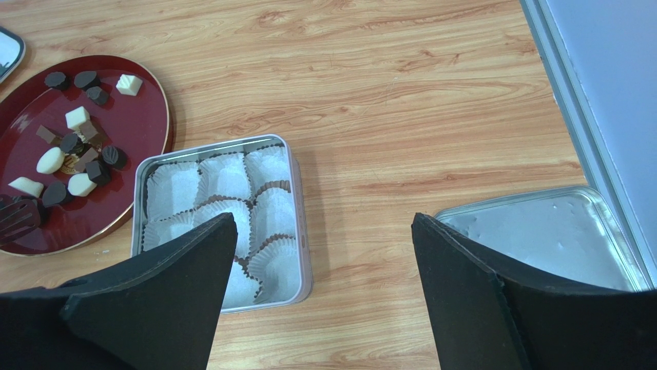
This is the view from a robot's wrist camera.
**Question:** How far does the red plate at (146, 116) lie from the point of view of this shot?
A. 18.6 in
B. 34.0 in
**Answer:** A

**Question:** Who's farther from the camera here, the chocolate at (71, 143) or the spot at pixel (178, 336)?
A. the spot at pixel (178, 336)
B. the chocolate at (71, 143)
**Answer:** B

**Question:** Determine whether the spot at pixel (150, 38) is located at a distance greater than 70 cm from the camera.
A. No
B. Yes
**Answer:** A

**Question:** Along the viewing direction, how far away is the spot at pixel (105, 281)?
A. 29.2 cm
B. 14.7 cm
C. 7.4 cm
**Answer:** C

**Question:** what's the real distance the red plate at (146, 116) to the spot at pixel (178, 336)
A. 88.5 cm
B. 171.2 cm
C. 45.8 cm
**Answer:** C

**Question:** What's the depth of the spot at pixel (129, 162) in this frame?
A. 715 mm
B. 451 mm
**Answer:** B

